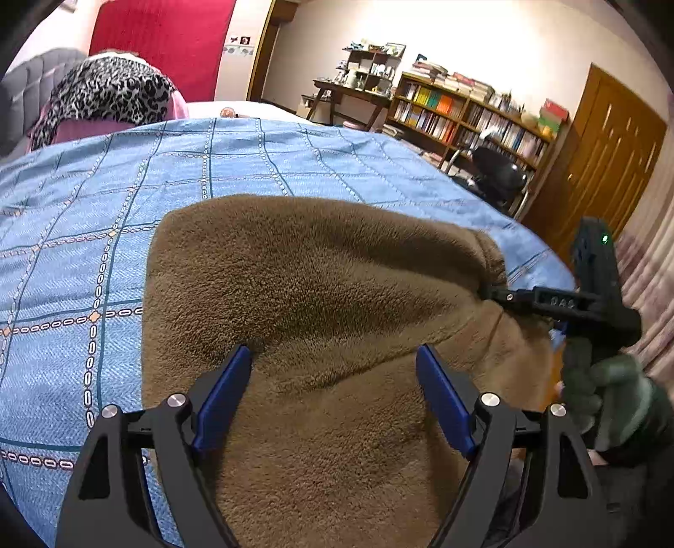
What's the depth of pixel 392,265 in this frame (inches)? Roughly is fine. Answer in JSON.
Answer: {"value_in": 7}
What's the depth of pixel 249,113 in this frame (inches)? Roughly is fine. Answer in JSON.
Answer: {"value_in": 64}
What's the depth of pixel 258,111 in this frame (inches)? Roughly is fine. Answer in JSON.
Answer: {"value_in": 68}
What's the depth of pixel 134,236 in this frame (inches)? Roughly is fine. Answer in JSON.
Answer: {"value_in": 9}
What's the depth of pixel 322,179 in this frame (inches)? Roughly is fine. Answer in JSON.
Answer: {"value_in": 19}
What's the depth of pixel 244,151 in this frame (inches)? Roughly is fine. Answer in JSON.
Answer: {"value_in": 19}
